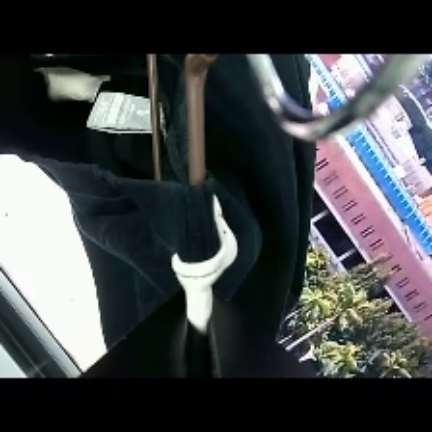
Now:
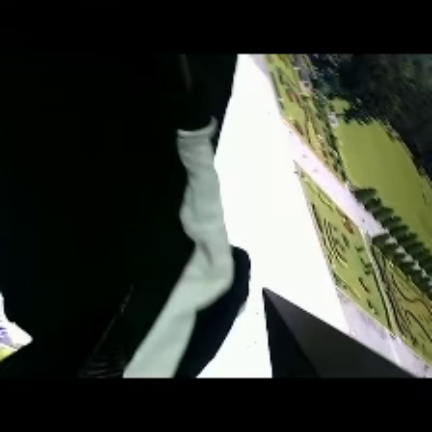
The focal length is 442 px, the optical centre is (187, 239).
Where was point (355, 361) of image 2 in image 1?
on the gripper
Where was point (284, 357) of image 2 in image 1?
on the gripper
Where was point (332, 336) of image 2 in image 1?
on the gripper
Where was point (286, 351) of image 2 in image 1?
on the gripper
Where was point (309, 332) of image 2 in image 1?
on the gripper
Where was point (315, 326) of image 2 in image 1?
on the gripper
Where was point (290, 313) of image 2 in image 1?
on the gripper
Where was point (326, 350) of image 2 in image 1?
on the gripper
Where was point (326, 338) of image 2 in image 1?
on the gripper
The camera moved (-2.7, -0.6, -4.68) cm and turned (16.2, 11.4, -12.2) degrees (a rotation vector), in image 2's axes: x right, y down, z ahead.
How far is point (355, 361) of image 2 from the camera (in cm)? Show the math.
Match in image 1: it moves with the camera, so can't triangulate
Depth ≈ 12.3 cm
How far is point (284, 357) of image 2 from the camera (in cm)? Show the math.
Match in image 1: it moves with the camera, so can't triangulate
Depth ≈ 15.7 cm
